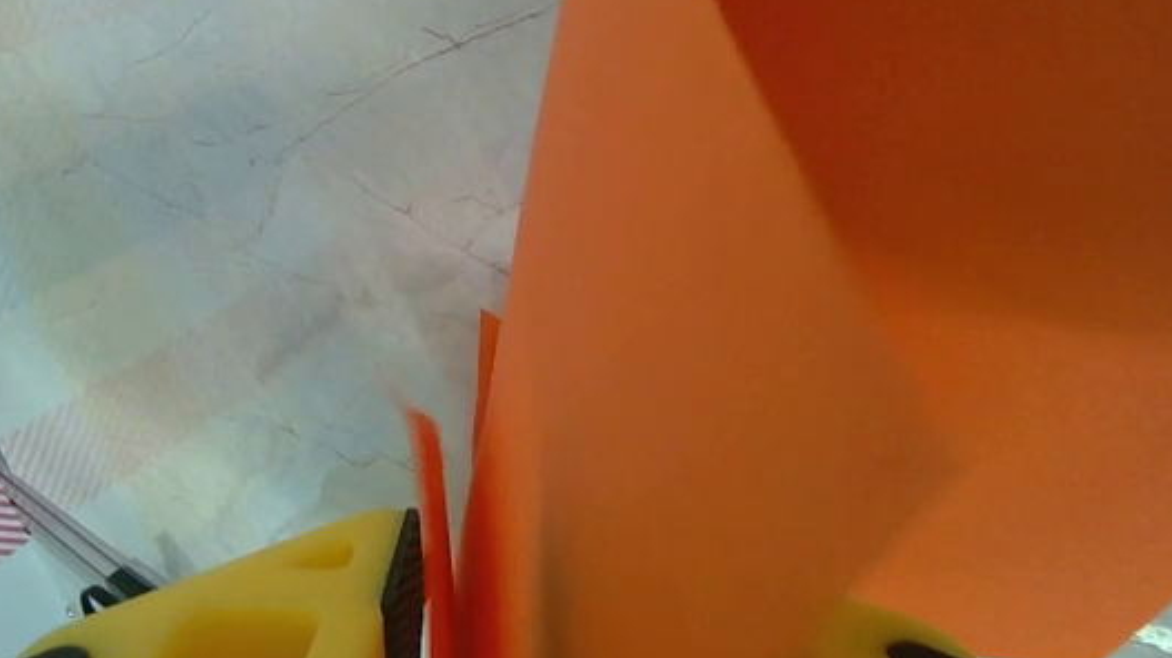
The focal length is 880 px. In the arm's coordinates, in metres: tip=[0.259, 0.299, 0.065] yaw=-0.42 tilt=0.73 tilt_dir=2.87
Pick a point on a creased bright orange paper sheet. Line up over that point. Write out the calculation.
Creased bright orange paper sheet: pixel (861, 176)
Where the gripper would land: (724, 313)
Error right in the picture ≈ 0.016 m
Error up in the picture ≈ 0.032 m
Picture right, in the arm's axes = (cos(yaw), sin(yaw)) = (cos(-0.42), sin(-0.42)) = (0.913, -0.408)
Picture up, in the arm's axes = (-sin(yaw), cos(yaw)) = (0.408, 0.913)
Move = error right × picture right + error up × picture up = 0.016 × (0.913, -0.408) + 0.032 × (0.408, 0.913) = (0.028, 0.023) m
New position = tip + move = (0.259, 0.299) + (0.028, 0.023) = (0.287, 0.322) m
Distance to move = √(0.028² + 0.023²) = 0.036 m
Lined up before moving (within 0.02 m)? 0.036 ≥ 0.02, so no
